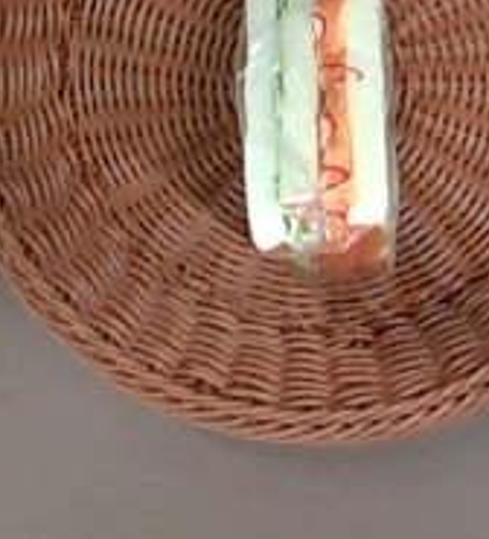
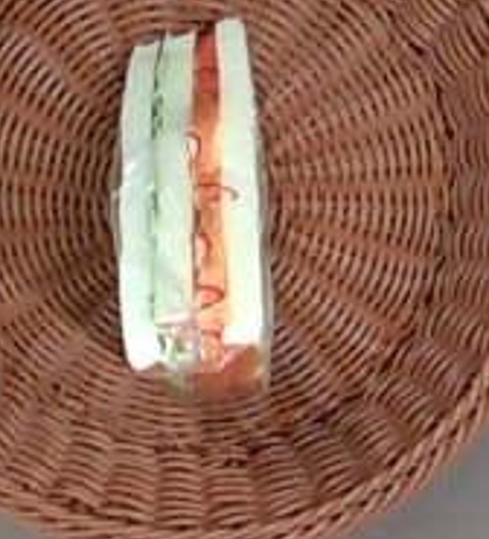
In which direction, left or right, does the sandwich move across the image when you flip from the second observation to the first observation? right
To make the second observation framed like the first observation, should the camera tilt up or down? down
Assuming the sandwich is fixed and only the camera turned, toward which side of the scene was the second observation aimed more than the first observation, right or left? right
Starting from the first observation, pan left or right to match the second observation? right
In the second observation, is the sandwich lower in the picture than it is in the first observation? yes
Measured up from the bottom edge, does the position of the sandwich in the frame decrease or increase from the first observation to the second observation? decrease
